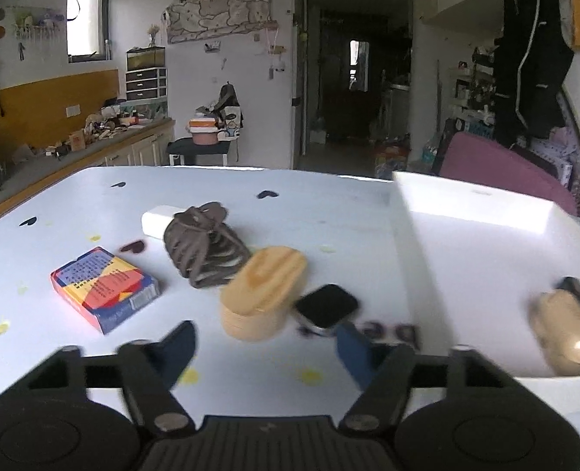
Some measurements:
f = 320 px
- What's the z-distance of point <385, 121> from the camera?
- 3.61 metres
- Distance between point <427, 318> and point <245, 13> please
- 2.79 metres
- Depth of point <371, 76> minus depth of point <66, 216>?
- 3.51 metres
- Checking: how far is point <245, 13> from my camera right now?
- 2.20 metres
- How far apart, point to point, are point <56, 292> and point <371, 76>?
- 4.45 metres
